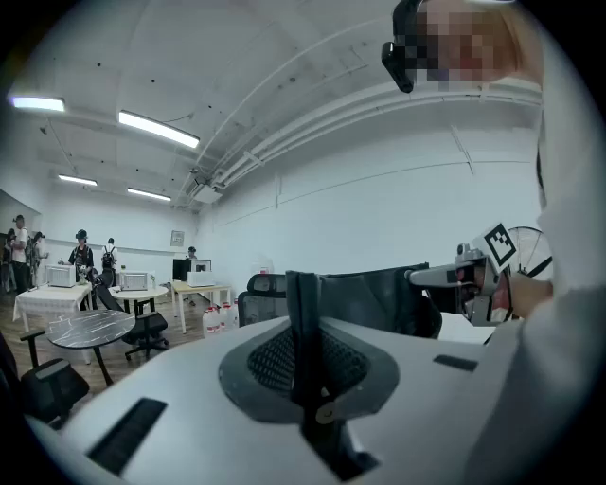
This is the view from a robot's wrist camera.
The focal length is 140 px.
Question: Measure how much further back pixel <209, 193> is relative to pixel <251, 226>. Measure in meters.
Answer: Pixel <209, 193> is farther by 0.5 m.

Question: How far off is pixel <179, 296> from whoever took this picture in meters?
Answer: 1.9 m, roughly.

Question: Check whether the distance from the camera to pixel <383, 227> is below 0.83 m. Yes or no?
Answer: No.

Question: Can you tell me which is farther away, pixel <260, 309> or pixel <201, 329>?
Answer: Farther: pixel <201, 329>

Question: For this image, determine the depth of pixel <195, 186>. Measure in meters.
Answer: Somewhere near 2.8 m.

